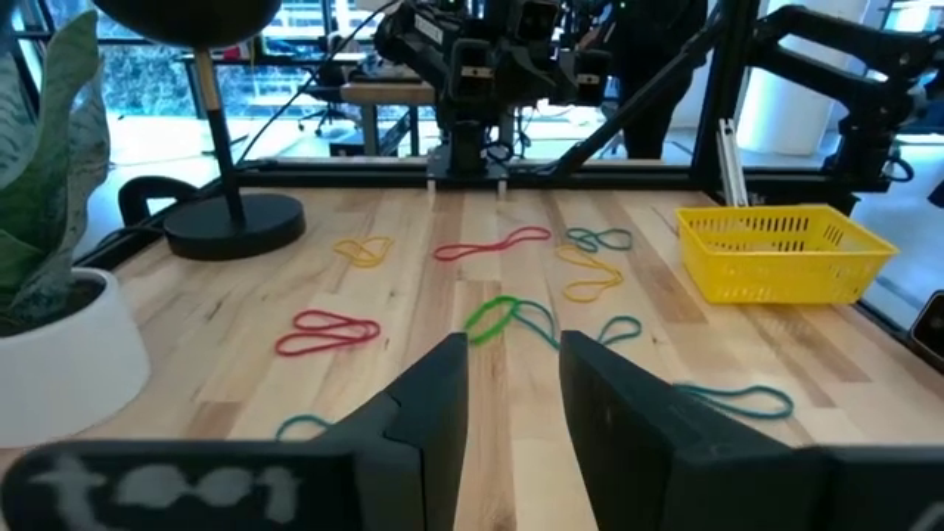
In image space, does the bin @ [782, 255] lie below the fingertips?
no
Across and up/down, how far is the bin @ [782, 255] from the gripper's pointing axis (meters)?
0.246 meters to the right, 0.068 meters down
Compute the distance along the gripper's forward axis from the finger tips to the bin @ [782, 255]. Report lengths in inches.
11.1 inches
